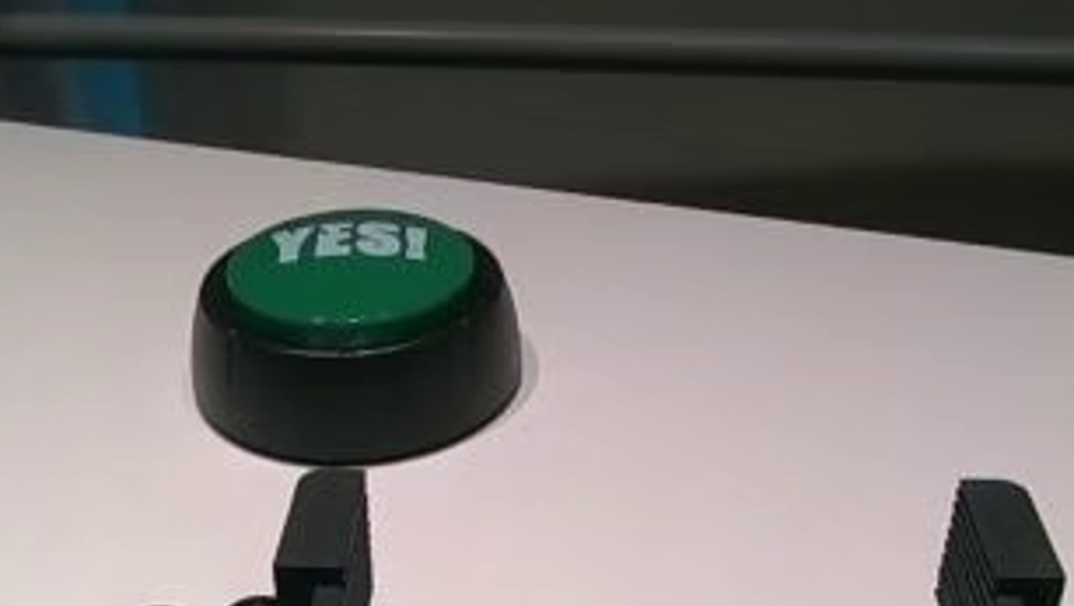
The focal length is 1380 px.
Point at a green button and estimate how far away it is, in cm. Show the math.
Pixel: (330, 278)
Edge pixels: (225, 280), (470, 280)
Span in pixels = 470 − 225 = 245 px
Actual span ≈ 6.1 cm
Distance = focal length × actual span / span in pixels = 1380 × 6.1 / 245 = 34.4 cm
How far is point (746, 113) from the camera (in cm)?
80.7
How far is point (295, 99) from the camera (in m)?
0.871
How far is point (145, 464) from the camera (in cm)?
34.1
